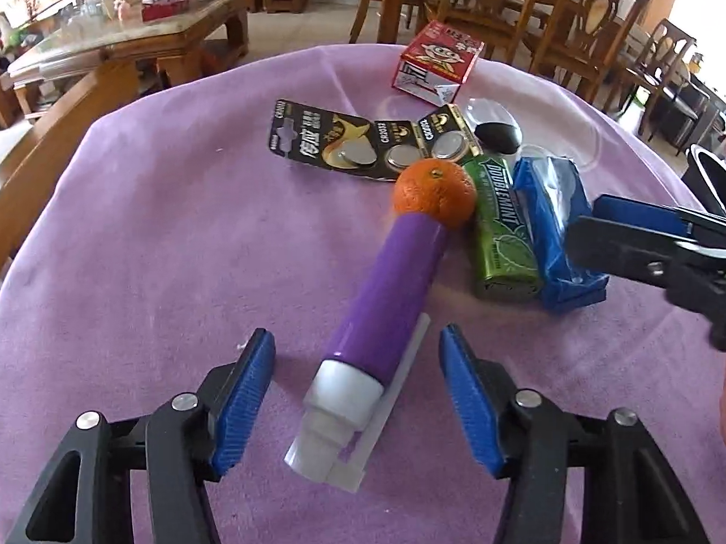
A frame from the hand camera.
A caption banner slides in from one edge of the photo. From which edge, top or bottom, must it come to cover the purple tube before the battery card at pixel (360, 142)?
bottom
Would the horizontal pixel coordinate of the centre be smaller than that of the green gum pack?
yes
Setting something down next to the green gum pack but not between the green gum pack and the purple tube, which side of the green gum pack should it go, left or right?
right
Which half of the photo should I crop off to keep the part of the purple cloth at pixel (151, 266), right or left?
right
Calling sorted(objects, key=lambda o: o.y) on pixel coordinates with y pointing down, which is first, the orange at pixel (436, 195) or the purple tube?
the orange
